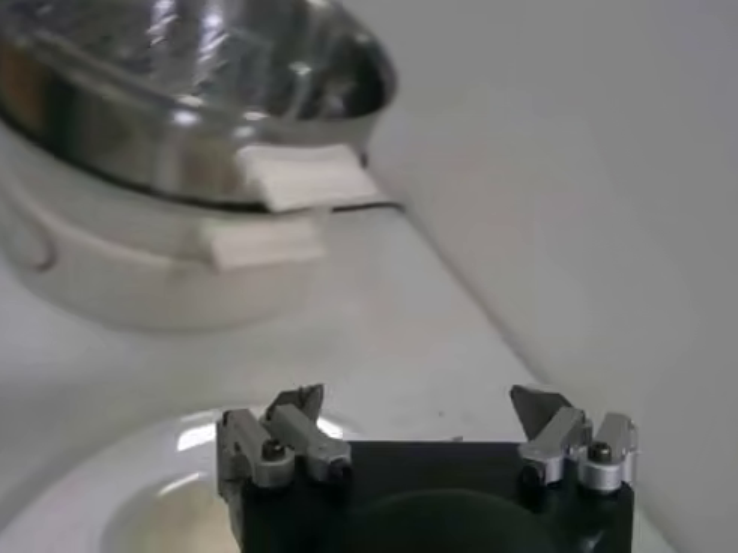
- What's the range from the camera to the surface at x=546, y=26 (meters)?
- 0.513m
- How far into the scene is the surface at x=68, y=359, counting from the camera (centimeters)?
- 36.6cm
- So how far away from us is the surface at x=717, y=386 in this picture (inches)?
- 16.6in
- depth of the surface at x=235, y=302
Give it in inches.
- 16.6in
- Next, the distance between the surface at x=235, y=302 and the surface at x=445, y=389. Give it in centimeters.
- 20.9cm
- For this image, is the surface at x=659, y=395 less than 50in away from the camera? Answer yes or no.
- Yes
